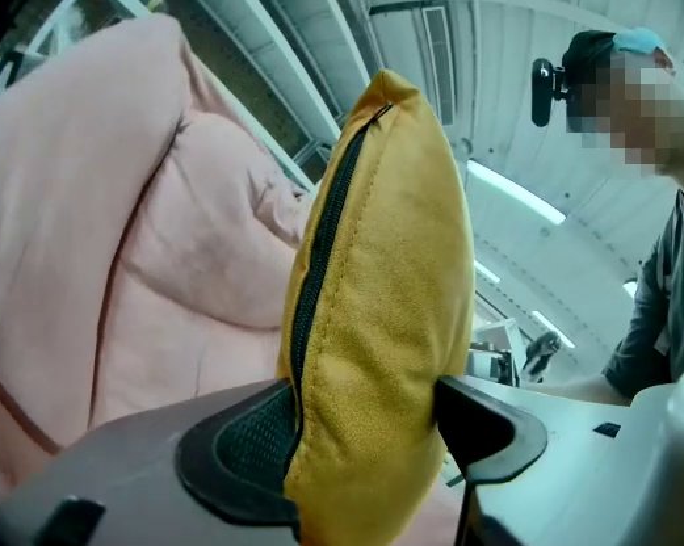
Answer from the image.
### Judge whether point [292, 103] lies more than 0.7 m away from the camera. Reply YES or NO.
YES

### From the viewpoint of this shot, is point [328, 130] under 3 m away? Reply YES or NO.
YES

### closest to cam between point [261, 121] and point [464, 133]? Tell me briefly.
Point [261, 121] is closer to the camera.

### the camera and point [499, 209] less than 1 m apart? Reply YES or NO.
NO

### Is it point [338, 118] or point [474, 219] that's farther from the camera? Tell me briefly.
The farther one is point [474, 219].

